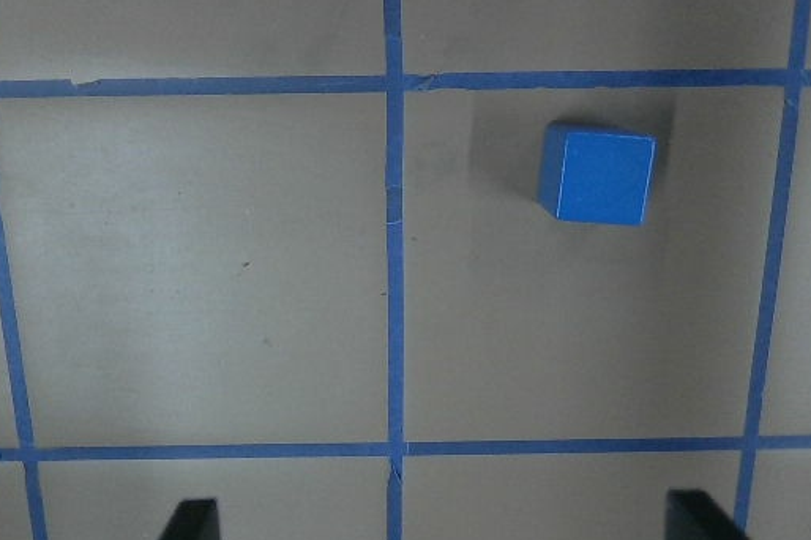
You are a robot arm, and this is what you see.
Prompt: How far left or right of the fingertips is the blue block at <595, 168>? [m] Leave out the unit. Positive means right.
Response: +0.102

Prompt: image from the wrist: is it up or down to get on the blue block at <595, 168>
Response: up

Prompt: How much further along its pointing direction must the tool tip go to reach the level of the blue block at <595, 168>? [m] Leave out the unit.
Response: 0.248

